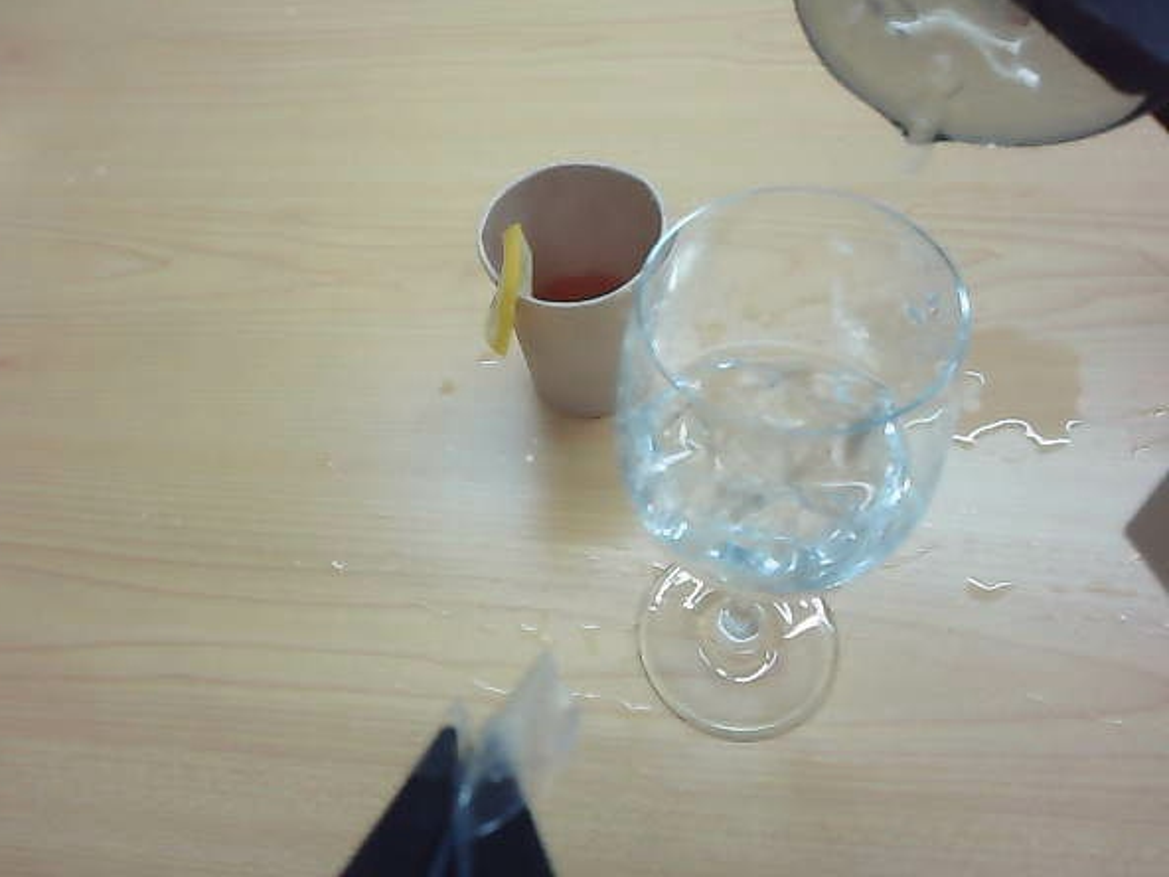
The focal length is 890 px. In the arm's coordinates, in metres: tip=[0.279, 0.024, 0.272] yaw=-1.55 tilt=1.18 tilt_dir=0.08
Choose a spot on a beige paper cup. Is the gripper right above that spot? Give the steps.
Beige paper cup: pixel (577, 285)
Spot straight below the gripper: below the image
Offset right in the image ≈ -0.009 m
Offset up in the image ≈ 0.268 m
Image right, in the arm's axes = (cos(yaw), sin(yaw)) = (cos(-1.55), sin(-1.55)) = (0.021, -1.000)
Image up, in the arm's axes = (-sin(yaw), cos(yaw)) = (1.000, 0.021)
Move = offset right × image right + offset up × image up = -0.009 × (0.021, -1.000) + 0.268 × (1.000, 0.021) = (0.268, 0.015) m
New position = tip + move = (0.279, 0.024) + (0.268, 0.015) = (0.547, 0.039) m
Length of the move = √(0.268² + 0.015²) = 0.268 m
Lined up (within 0.02 m)? 0.268 ≥ 0.02, so no
